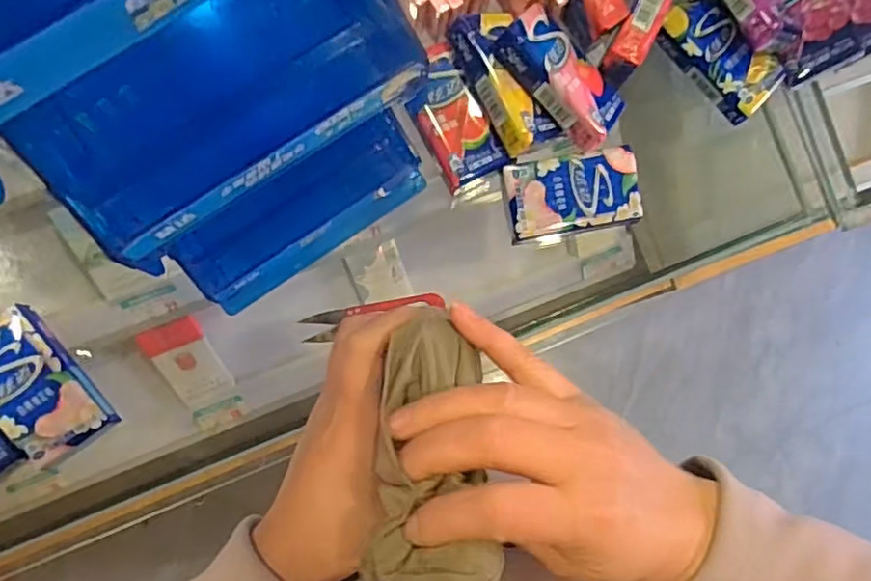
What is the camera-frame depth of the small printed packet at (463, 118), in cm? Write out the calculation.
Edges: (430, 58), (493, 174)
Real span across the line of sight ≈ 8.9 cm
Span in the image = √((493 − 430)² + (174 − 58)²) = 132 px
Focal length ≈ 610 px
Distance from the camera = focal length × real span / span in the image = 610 × 8.9 / 132 = 41.1 cm
